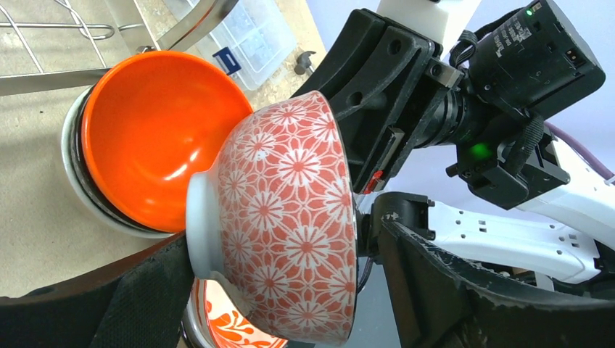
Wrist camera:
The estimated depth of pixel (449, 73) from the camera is 0.164 m.
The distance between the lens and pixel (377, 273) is 0.587 m.
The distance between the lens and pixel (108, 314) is 0.079 m.
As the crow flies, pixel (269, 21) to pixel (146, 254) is 0.371 m.
